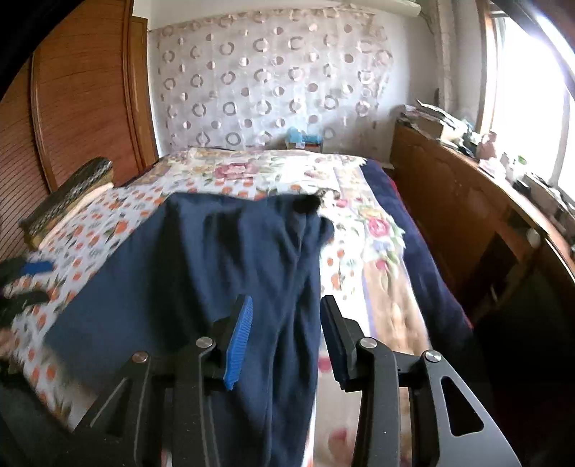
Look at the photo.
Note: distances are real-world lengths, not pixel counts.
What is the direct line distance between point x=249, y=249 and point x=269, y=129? Roughly 193.9cm.
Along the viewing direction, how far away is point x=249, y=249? Roughly 24.3cm.
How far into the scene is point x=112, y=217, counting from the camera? Roughly 35.3cm.
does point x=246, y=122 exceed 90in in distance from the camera No.
